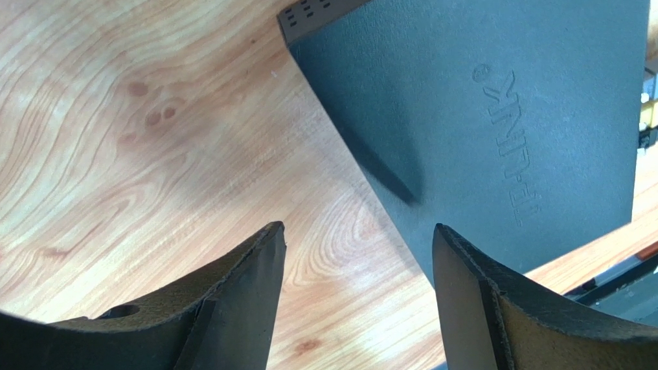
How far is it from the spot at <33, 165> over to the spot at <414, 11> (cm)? 12.6 centimetres.
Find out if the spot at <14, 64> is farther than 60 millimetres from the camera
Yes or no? Yes.
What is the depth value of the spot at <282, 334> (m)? 0.235 metres.
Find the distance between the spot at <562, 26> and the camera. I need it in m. 0.115 metres.
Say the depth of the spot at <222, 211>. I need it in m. 0.168 metres.
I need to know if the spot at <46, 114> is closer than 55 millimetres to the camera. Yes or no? No.
